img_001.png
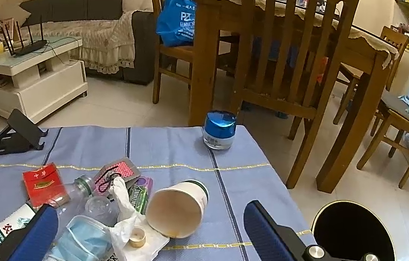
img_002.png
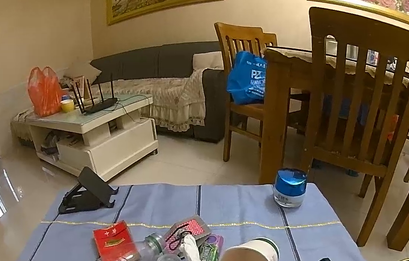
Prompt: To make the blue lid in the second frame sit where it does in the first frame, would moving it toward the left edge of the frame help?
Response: Yes.

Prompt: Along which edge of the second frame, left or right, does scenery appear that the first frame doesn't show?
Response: Left.

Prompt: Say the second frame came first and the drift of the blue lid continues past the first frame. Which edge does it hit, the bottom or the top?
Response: The top.

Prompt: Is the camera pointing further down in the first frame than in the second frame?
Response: Yes.

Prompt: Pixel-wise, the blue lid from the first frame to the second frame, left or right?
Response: Right.

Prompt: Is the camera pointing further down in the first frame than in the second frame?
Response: Yes.

